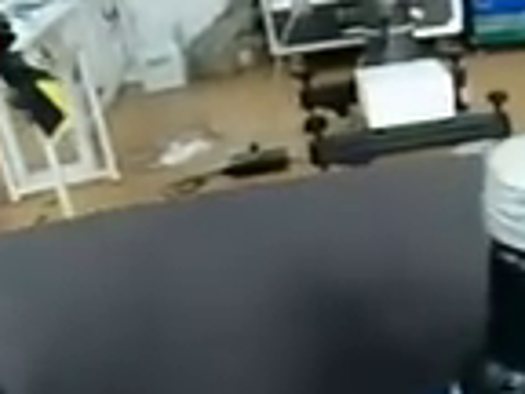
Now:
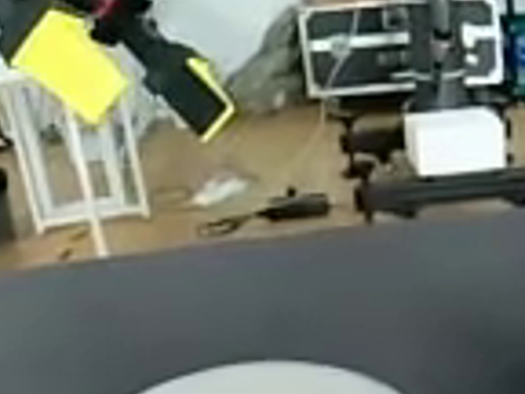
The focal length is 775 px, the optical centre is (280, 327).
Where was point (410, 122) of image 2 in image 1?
[361, 76]
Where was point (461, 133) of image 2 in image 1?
[409, 85]
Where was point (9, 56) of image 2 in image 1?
out of view
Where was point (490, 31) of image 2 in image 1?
out of view
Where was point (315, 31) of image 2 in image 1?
out of view
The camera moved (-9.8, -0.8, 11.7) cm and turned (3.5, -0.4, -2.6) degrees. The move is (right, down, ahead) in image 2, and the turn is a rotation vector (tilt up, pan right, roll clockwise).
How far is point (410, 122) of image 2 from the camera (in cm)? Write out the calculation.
Match in image 1: (361, 76)
Lens distortion: too large to triangulate
Depth by eye: about 242.2 cm
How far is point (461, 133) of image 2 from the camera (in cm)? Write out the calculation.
Match in image 1: (409, 85)
Lens distortion: too large to triangulate
Depth by eye: about 234.4 cm
